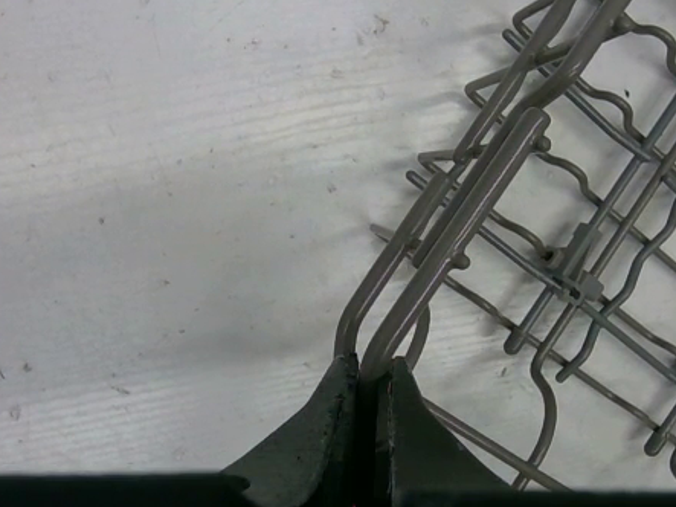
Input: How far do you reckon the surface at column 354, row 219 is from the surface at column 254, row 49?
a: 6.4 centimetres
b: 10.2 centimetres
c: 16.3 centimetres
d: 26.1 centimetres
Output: a
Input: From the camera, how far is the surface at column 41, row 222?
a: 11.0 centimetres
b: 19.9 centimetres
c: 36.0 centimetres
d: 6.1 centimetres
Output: b
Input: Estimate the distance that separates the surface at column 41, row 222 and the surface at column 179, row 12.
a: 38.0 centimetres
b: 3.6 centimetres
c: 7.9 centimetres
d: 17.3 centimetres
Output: c
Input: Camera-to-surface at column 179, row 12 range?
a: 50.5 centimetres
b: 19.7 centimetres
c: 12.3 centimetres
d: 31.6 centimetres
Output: b
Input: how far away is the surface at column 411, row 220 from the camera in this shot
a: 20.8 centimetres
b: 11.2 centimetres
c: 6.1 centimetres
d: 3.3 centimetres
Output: a
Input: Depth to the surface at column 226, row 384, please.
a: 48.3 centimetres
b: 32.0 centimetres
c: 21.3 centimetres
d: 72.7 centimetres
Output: c
